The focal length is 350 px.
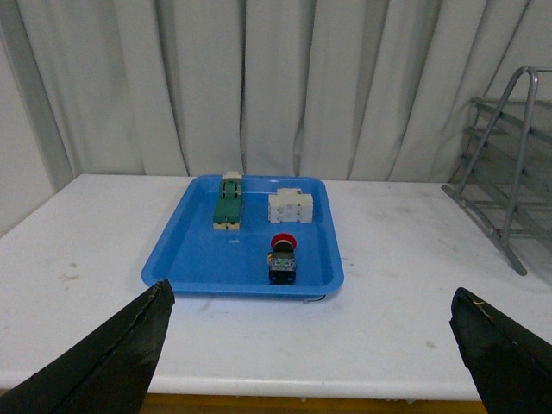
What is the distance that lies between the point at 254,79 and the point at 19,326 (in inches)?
19.87

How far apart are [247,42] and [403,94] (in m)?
0.30

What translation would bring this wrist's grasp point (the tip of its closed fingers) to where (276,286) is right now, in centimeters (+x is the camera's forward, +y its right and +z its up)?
(32.2, -0.8, -7.0)

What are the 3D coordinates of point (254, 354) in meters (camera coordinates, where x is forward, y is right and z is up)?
(0.375, -0.023, -0.155)

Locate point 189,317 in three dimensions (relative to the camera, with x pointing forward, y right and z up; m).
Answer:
(0.417, -0.105, -0.128)

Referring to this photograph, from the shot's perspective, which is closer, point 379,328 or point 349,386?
point 349,386

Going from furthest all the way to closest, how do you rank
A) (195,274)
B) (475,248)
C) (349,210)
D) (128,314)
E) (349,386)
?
(349,210)
(475,248)
(195,274)
(349,386)
(128,314)

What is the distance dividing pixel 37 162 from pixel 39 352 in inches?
15.78

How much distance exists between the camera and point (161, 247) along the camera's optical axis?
0.48m

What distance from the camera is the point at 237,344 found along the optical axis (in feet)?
1.26

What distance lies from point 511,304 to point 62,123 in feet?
2.69

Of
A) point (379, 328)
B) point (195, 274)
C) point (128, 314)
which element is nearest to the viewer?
point (128, 314)

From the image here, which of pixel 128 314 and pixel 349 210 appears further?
pixel 349 210

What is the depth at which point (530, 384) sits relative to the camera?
0.07m

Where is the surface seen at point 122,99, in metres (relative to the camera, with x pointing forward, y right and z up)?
(0.645, -0.288, 0.212)

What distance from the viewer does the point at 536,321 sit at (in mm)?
427

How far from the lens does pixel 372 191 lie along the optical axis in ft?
2.33

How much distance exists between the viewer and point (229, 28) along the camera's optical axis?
570 millimetres

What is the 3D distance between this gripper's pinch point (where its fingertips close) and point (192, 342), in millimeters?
328

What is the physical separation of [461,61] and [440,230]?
29.4 cm

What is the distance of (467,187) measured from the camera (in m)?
0.69

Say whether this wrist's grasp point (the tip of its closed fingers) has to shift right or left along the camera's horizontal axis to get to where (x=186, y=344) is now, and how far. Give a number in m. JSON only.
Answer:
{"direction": "left", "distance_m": 0.109}

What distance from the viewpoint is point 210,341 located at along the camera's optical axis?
388 millimetres

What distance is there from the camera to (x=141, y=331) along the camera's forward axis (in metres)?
0.08

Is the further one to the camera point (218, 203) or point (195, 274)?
point (218, 203)

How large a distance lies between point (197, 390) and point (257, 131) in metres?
0.47

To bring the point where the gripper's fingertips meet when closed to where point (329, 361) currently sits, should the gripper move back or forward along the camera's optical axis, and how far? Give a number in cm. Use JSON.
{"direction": "forward", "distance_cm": 26.7}
